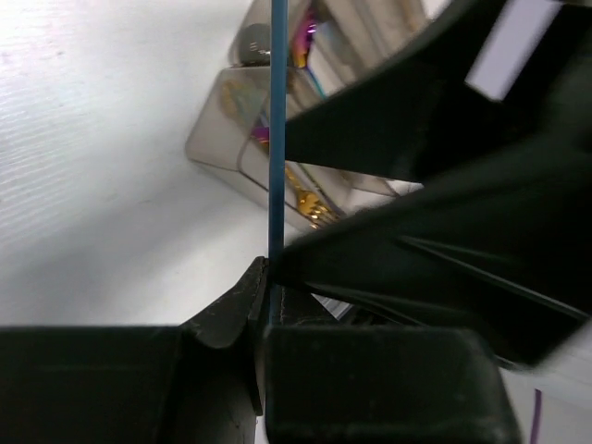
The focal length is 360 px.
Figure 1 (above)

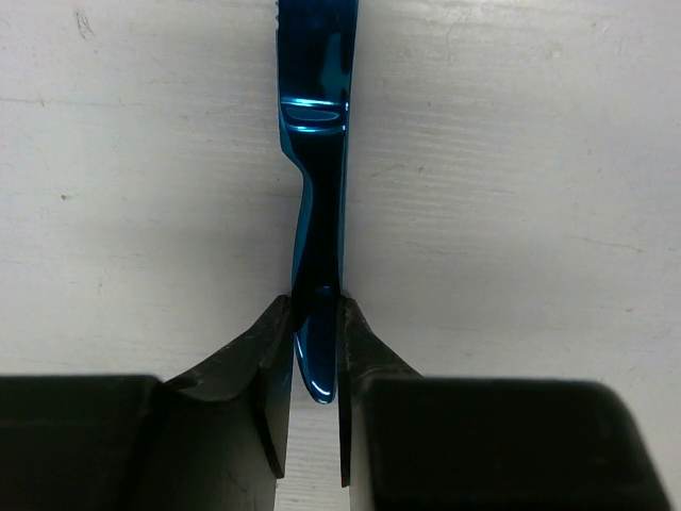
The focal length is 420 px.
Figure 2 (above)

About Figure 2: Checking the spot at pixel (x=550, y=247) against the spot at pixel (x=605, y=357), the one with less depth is the spot at pixel (x=550, y=247).
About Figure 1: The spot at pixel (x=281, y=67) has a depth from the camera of 4.2 in.
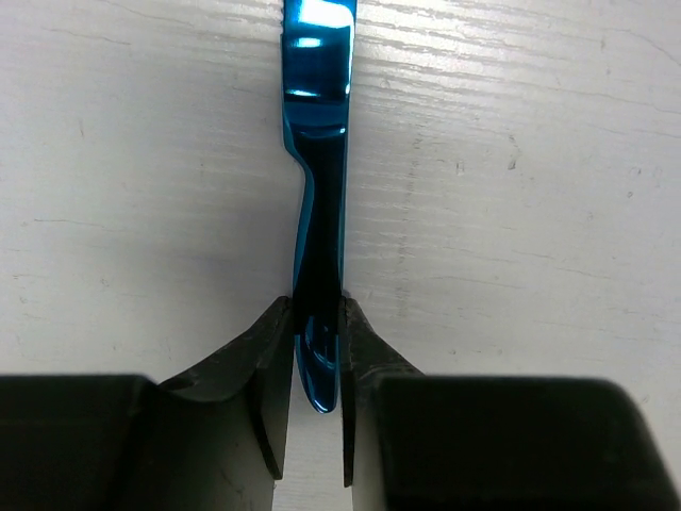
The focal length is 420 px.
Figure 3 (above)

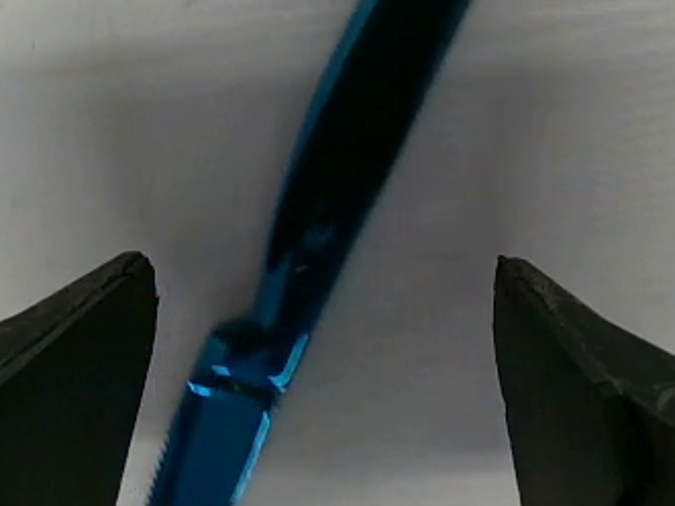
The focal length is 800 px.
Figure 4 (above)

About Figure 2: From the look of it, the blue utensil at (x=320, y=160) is 4.6 in from the camera.
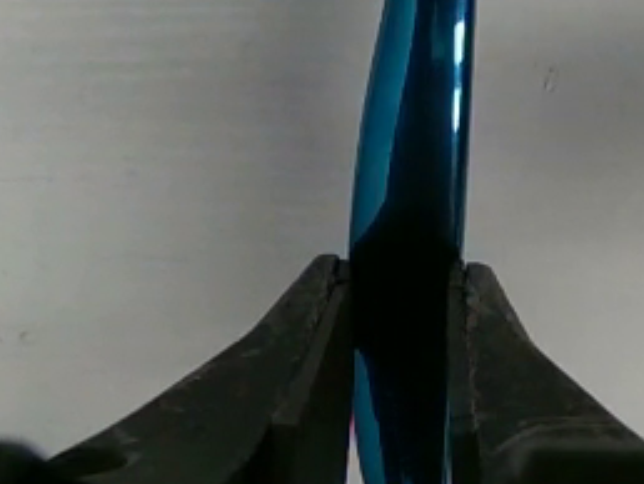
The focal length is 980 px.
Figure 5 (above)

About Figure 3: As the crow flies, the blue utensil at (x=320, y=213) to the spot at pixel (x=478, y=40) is 2.6 in.
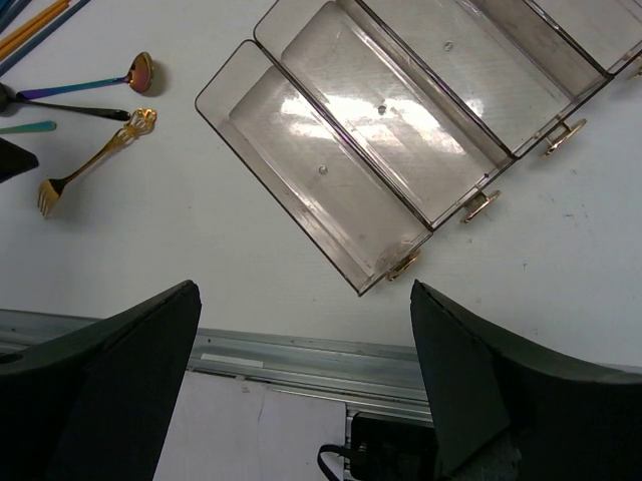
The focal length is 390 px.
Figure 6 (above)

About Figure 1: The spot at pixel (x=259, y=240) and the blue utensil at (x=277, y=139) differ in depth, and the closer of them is the blue utensil at (x=277, y=139).
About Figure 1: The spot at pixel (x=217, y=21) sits 10.0 in from the camera.
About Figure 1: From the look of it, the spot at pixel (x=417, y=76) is 5.8 in from the camera.
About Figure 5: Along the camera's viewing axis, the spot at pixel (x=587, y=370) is 10.4 in out.
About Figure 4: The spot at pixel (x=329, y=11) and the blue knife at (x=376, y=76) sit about 0.5 in from each other.
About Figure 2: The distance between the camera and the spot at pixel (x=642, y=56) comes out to 4.2 in.
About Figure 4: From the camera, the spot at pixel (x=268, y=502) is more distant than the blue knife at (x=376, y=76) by 2.4 in.
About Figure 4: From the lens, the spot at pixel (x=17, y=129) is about 5.5 in away.
